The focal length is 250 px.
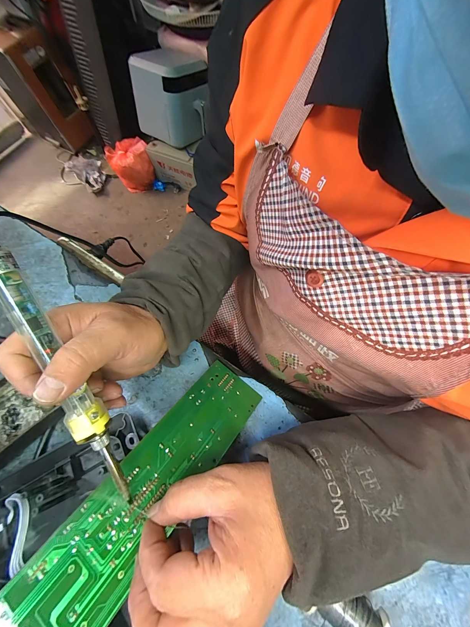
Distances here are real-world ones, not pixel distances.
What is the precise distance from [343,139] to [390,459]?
0.789 ft

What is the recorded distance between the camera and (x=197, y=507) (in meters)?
0.189

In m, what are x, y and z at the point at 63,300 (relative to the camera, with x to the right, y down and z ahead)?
(-0.235, -0.021, 0.345)

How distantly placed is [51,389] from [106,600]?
15.4 cm

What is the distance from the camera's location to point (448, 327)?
0.547ft

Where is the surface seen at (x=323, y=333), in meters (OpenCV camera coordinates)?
(0.086, 0.018, 0.240)

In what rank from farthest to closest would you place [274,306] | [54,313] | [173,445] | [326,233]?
[274,306] > [173,445] > [54,313] > [326,233]

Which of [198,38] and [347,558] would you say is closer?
[347,558]

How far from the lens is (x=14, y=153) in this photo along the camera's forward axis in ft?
5.713

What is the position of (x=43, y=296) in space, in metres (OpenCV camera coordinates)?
(-0.268, -0.027, 0.349)

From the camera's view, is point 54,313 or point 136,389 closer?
point 54,313

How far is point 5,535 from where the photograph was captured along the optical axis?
0.816 ft

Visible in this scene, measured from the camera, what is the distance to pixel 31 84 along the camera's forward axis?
4.492ft

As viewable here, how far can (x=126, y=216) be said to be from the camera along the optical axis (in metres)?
1.462

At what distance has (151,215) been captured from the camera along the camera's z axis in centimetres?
145.4

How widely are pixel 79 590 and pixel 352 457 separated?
216 millimetres

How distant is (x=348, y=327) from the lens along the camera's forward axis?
21.7 centimetres

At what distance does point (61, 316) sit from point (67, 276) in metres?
0.199

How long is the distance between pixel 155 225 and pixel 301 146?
1.397m

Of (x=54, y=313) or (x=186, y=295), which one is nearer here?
(x=54, y=313)

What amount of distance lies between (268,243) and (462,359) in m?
0.178

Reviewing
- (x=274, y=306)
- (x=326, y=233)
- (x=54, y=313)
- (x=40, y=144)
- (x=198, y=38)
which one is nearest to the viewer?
(x=326, y=233)

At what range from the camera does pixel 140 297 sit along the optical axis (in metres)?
0.238
